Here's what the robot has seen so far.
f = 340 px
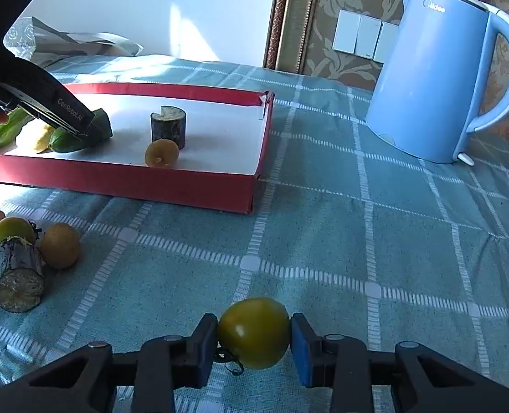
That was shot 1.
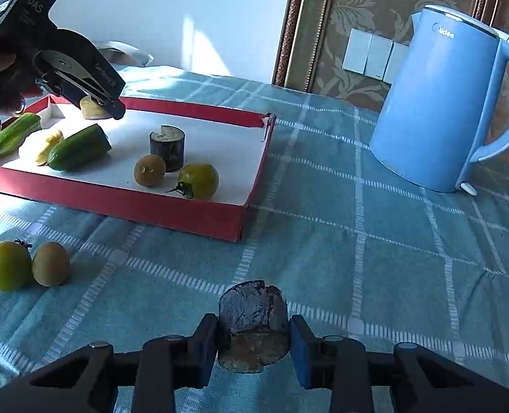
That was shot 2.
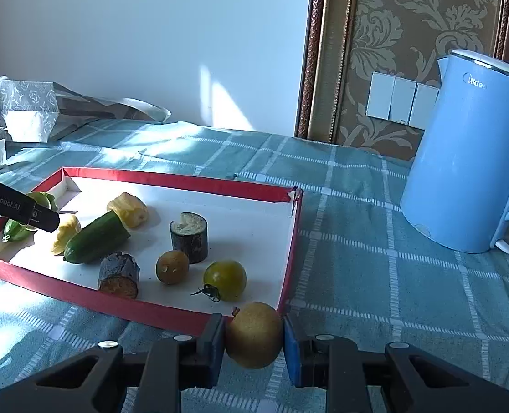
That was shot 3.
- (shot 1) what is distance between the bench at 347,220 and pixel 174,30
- about 701 millimetres
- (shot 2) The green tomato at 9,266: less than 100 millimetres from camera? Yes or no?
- no
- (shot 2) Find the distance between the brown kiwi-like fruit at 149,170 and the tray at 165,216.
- about 60 millimetres
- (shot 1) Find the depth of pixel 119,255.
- about 220 millimetres
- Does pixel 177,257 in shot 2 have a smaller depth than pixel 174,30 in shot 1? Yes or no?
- yes
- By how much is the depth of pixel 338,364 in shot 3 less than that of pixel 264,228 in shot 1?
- 183 millimetres
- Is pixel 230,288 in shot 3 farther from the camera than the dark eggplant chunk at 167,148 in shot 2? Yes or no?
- no
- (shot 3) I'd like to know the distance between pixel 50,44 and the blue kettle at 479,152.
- about 1060 millimetres
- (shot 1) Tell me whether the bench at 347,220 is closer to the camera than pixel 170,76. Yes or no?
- yes
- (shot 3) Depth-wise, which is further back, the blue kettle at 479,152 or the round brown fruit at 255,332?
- the blue kettle
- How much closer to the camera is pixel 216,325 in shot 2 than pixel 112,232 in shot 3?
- 183 millimetres
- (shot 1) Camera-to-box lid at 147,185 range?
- about 252 millimetres
